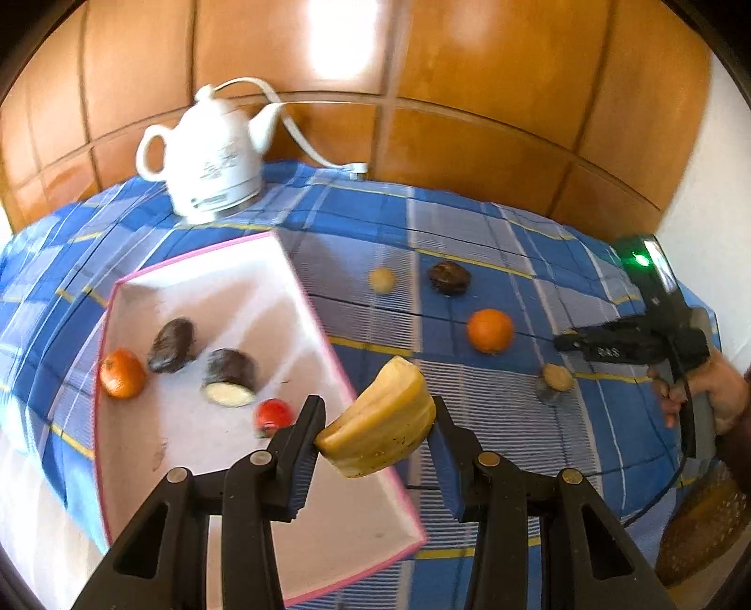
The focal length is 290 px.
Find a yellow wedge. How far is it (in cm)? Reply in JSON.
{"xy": [392, 415], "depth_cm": 9.0}
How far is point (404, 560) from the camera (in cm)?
13.6
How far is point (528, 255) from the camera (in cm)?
38.4
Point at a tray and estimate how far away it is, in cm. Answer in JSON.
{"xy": [241, 293], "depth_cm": 25.4}
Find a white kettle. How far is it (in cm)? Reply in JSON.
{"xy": [215, 151], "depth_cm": 28.1}
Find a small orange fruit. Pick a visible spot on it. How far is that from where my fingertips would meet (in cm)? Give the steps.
Where the fingertips would meet: pixel (372, 402), depth ≈ 13.1 cm
Small orange fruit: pixel (488, 329), depth ≈ 23.0 cm
Forward = object depth − fingertip depth = 23.0 − 13.1 = 9.9 cm
Right of the fingertips ≈ 9.8 cm
Down from the fingertips ≈ -3.3 cm
Total distance = √(forward² + right² + down²) = √(9.9² + 9.8² + (-3.3)²) = 14.3 cm
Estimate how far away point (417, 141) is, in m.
0.444
